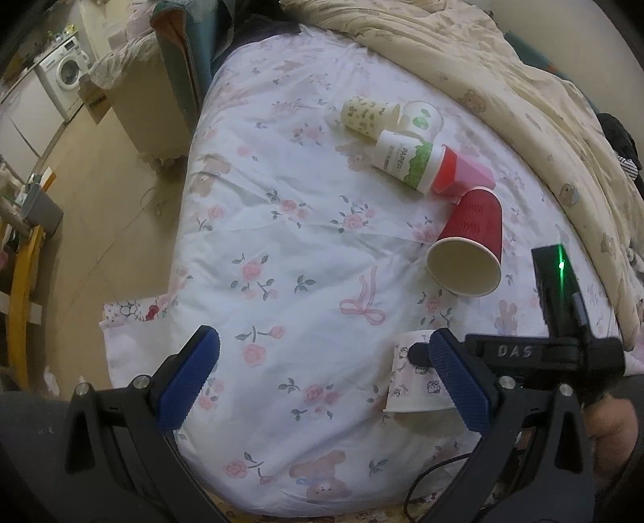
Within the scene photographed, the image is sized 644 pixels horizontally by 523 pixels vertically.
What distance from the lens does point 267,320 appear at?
221mm

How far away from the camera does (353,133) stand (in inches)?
13.21

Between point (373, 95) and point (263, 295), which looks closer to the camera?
point (263, 295)

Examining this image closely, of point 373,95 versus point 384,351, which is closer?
point 384,351

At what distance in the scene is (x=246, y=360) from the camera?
0.20 metres

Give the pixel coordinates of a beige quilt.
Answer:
[523,100]

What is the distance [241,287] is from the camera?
23.1 centimetres

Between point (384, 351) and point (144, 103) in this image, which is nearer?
point (384, 351)

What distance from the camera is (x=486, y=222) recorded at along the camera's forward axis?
0.22 metres

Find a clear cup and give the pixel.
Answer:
(422, 116)

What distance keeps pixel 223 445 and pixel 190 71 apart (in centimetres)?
54.1

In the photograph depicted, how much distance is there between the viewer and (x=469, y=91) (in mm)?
378

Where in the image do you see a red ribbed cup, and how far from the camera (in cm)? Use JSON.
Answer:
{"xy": [471, 245], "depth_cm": 20.3}

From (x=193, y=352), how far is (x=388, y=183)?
0.29 m

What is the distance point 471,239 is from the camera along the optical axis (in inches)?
8.08

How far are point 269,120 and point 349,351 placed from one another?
328 millimetres

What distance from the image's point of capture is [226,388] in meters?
0.18

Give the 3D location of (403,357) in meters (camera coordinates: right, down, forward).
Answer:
(0.068, 0.084, 0.191)

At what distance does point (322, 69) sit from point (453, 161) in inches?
13.32

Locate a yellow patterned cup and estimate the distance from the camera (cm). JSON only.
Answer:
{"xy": [368, 114], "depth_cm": 29.6}

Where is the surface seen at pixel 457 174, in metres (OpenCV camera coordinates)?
(0.169, -0.106, 0.268)

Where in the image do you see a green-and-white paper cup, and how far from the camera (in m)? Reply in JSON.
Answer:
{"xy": [406, 161], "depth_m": 0.269}
